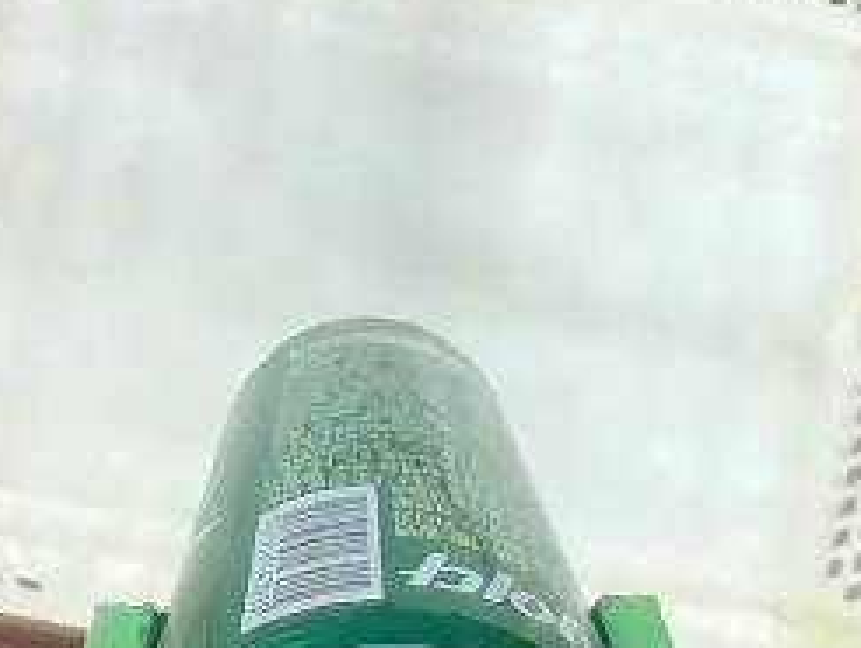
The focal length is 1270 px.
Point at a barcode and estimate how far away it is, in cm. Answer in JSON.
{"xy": [316, 558], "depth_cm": 12.1}
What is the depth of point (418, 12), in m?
0.48
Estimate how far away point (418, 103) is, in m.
0.48
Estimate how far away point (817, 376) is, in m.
0.48
